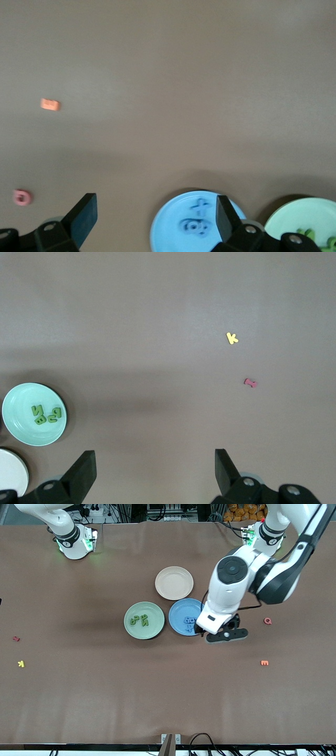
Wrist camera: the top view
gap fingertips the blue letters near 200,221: 29.4 centimetres
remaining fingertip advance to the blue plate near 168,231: 24.6 centimetres
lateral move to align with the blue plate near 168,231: 0.7 centimetres right
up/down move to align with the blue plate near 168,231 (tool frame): 17.7 centimetres down
